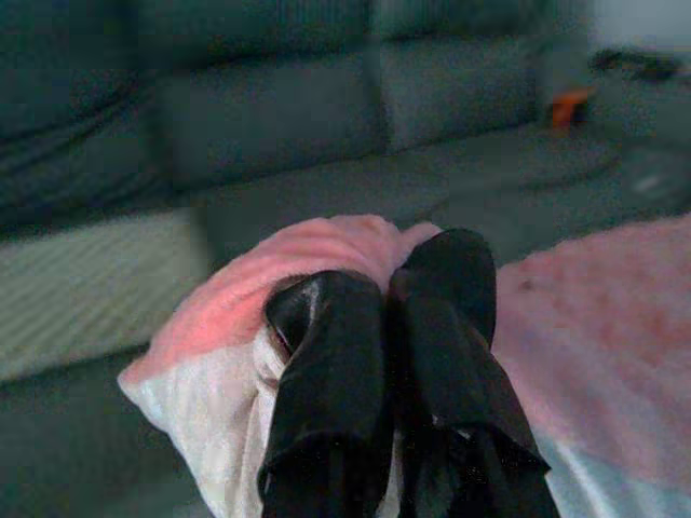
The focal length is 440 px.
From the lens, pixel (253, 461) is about 113mm away.
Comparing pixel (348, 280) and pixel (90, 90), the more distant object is pixel (90, 90).
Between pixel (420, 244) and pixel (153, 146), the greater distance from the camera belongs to pixel (153, 146).
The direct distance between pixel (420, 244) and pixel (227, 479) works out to 80mm.
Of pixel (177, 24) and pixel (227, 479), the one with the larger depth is pixel (177, 24).
